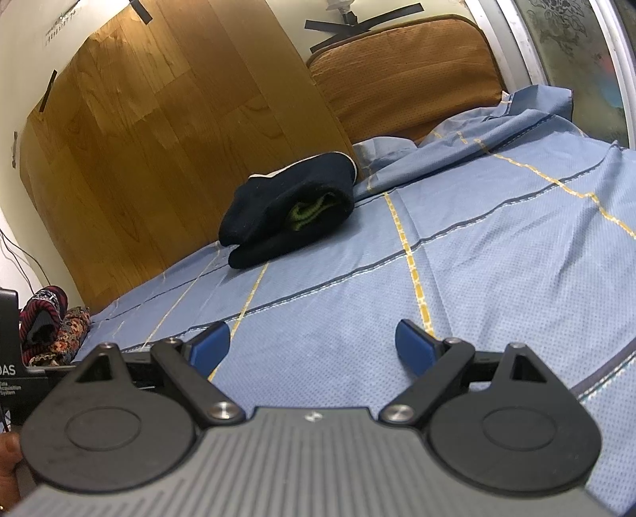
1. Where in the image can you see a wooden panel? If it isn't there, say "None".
x=159, y=139
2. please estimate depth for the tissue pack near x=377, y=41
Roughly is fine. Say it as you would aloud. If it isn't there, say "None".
None
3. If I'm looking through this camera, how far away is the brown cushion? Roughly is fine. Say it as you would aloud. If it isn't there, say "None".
Thirty-eight centimetres
